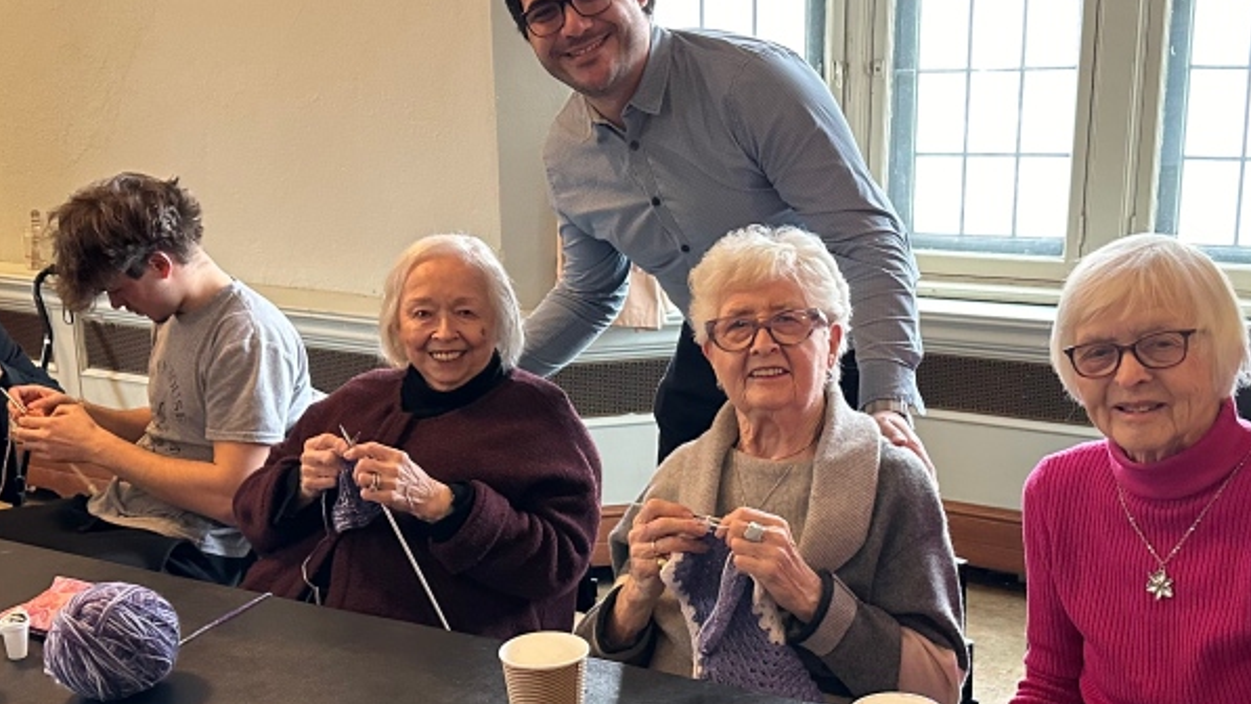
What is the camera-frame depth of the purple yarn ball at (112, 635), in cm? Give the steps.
Edges: (43, 644), (180, 644)
Physical size parallel to the image plane ≈ 14.9 cm
Apparent size = 180 - 43 = 137 px
Focal length ≈ 1330 px
Depth = focal length * physical size / apparent size = 1330 * 14.9 / 137 = 144.6 cm
